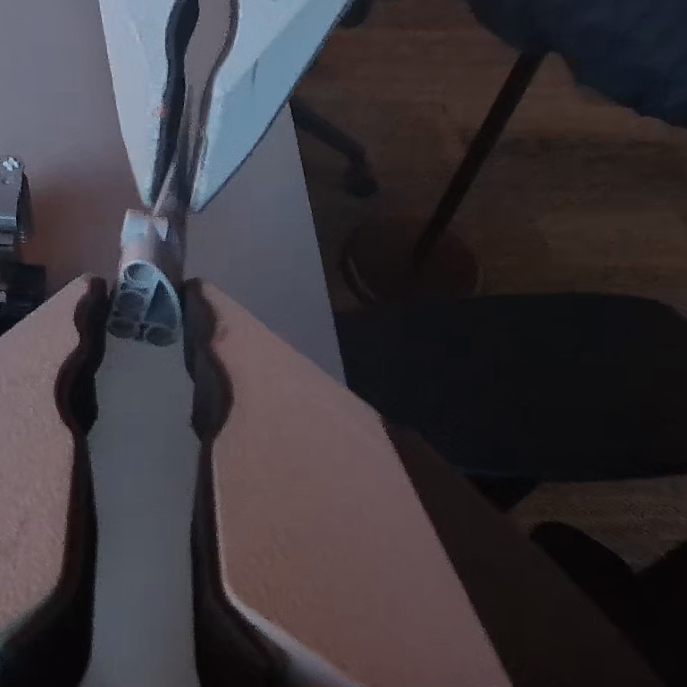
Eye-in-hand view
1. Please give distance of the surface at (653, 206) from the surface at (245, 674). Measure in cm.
164.4 cm
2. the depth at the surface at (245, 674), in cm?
7.1 cm
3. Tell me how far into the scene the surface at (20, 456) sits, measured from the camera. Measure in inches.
3.2 in
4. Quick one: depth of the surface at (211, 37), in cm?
34.3 cm
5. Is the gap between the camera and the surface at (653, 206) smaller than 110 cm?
Nope
